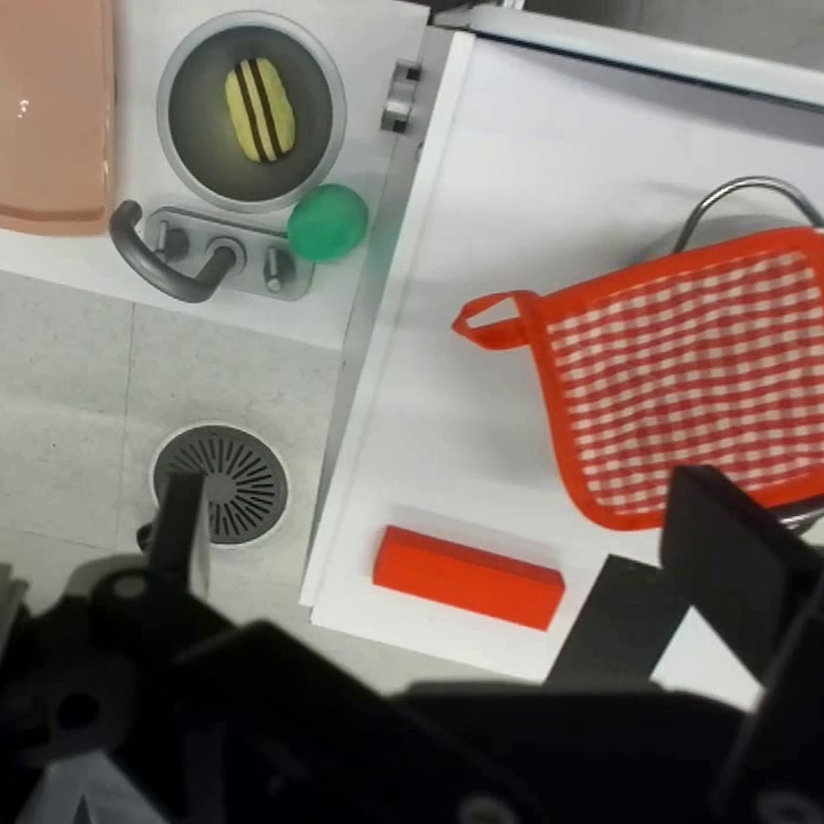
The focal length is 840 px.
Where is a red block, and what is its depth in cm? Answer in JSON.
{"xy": [467, 576], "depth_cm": 42.3}
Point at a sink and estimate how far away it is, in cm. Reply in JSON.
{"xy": [198, 141], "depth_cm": 74.0}
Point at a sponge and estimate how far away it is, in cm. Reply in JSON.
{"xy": [261, 110], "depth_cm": 71.6}
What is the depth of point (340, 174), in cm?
73.1
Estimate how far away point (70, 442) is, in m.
1.446
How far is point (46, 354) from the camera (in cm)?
138.0
